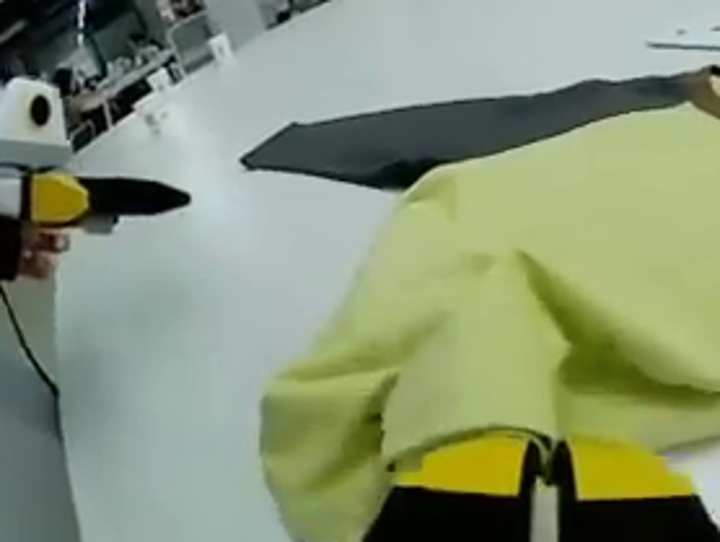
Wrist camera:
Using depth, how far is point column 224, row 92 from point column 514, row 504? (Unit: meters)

1.09 m

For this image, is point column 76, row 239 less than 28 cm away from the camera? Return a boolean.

false

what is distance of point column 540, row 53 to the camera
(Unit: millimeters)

492 mm

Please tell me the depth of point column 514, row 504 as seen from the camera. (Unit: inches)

3 in

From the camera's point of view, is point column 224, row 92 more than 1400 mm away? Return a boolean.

false

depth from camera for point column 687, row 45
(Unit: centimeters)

37 cm

